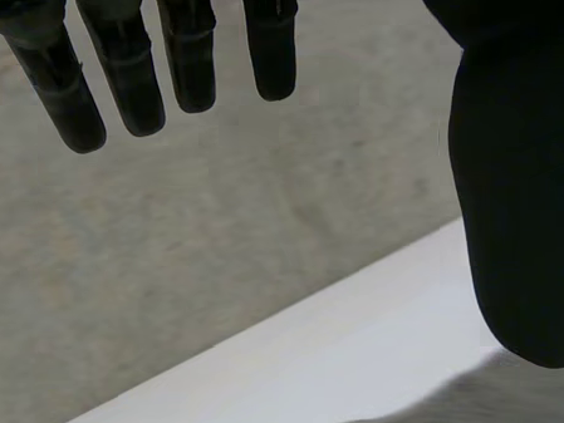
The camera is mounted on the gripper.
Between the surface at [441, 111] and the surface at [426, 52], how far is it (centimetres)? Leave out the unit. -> 8.9
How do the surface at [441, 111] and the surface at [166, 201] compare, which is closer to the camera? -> surface at [166, 201]
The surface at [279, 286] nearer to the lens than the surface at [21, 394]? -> no
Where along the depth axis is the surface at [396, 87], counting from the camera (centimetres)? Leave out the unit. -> 73.0
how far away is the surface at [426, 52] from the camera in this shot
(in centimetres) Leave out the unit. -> 74.6
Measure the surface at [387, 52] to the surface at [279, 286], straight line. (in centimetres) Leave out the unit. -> 36.9
